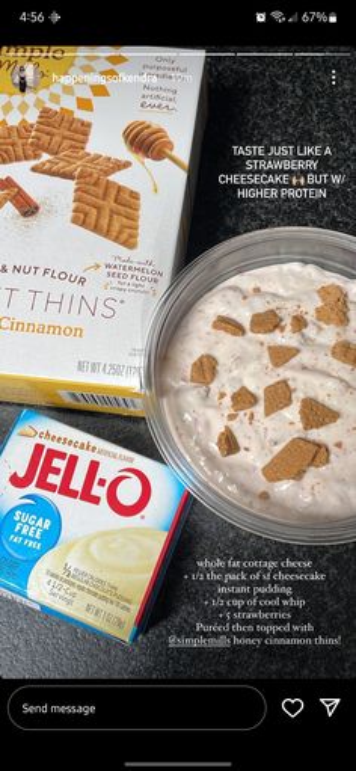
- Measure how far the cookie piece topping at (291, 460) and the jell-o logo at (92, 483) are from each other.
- 10.0 centimetres
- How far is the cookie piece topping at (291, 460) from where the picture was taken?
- 59.1 centimetres
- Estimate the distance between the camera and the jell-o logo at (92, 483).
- 60.9 centimetres
